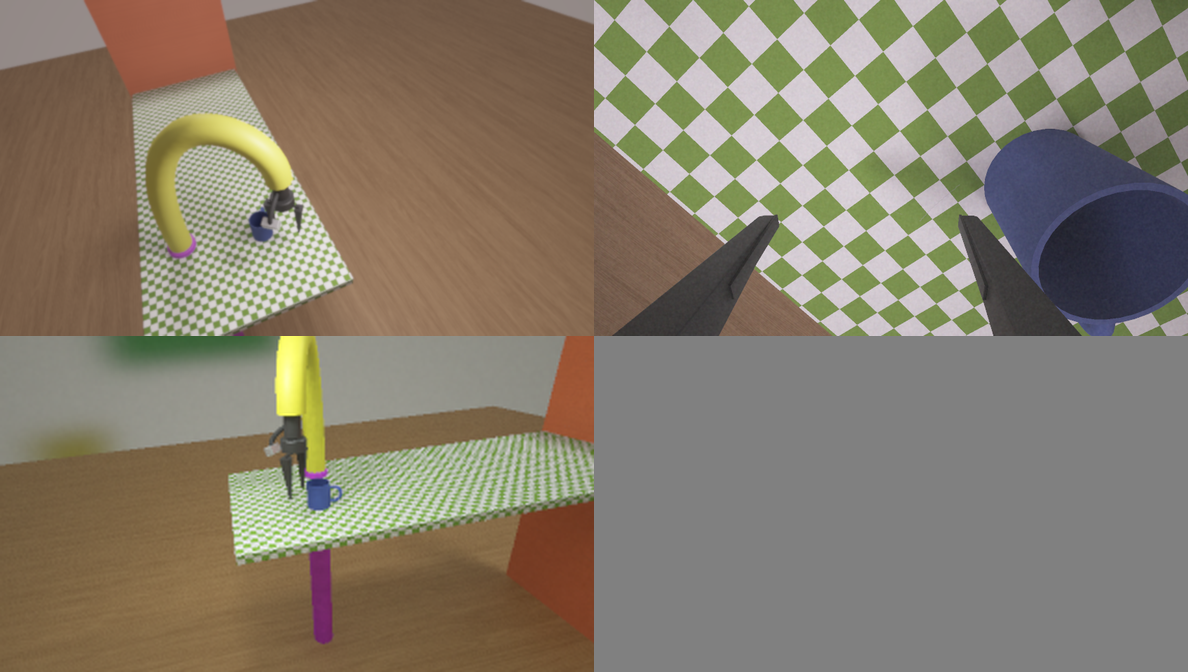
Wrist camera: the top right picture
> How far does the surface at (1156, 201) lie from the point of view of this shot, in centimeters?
About 14.5 centimeters.
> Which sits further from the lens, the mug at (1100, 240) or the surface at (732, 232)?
The surface at (732, 232) is the farther one.
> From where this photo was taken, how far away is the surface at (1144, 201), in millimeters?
Somewhere near 155 millimeters.
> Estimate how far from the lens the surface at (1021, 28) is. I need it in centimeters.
I'd estimate 16.8 centimeters.
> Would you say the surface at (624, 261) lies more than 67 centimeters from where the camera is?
Yes
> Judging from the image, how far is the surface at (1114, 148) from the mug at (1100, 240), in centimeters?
approx 5.6 centimeters
